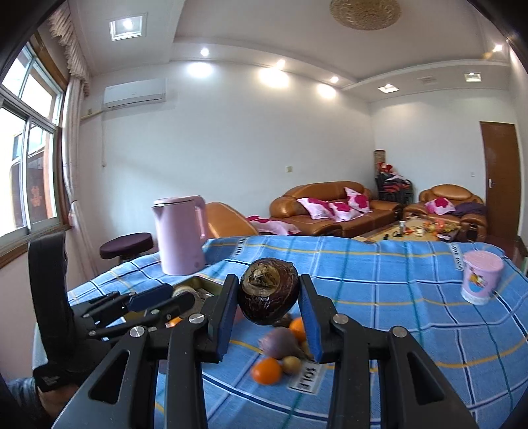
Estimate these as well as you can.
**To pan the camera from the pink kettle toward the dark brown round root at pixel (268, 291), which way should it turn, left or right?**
right

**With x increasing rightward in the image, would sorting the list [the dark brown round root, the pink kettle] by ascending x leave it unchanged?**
no

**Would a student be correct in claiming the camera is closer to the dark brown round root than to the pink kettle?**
yes

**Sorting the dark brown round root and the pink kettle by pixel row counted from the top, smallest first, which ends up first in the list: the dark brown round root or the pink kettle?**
the pink kettle

